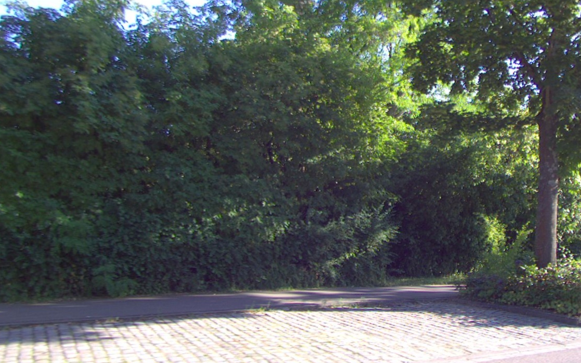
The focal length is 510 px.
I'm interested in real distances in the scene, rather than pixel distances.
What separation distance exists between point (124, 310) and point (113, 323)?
856 millimetres

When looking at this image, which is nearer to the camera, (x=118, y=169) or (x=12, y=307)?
(x=12, y=307)

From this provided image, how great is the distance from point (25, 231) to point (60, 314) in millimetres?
3129

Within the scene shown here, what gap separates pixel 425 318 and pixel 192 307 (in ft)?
14.5

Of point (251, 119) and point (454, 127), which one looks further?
point (251, 119)

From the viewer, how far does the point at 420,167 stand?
18033 mm

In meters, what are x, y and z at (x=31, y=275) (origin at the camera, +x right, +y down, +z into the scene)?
(-5.20, 1.84, 10.65)

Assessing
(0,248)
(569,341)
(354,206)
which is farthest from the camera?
(354,206)

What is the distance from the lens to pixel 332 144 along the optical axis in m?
13.8

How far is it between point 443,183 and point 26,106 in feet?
40.6

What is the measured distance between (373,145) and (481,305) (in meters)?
6.28

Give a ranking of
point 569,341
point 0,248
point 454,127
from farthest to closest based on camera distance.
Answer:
point 454,127
point 0,248
point 569,341

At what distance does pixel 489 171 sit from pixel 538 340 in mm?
10442

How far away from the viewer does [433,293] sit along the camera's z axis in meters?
12.3

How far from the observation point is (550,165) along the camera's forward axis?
1115 cm

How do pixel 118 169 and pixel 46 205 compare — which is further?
pixel 118 169

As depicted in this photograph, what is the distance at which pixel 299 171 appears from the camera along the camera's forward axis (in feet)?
49.7

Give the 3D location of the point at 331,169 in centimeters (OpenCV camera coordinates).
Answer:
(109, -29, 1363)

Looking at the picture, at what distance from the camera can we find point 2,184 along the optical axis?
422 inches

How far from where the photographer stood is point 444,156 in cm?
1773

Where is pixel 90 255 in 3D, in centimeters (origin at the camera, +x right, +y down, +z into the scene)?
(-432, 155, 1139)

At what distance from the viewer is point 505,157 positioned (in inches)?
787

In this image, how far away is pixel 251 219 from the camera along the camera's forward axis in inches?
492
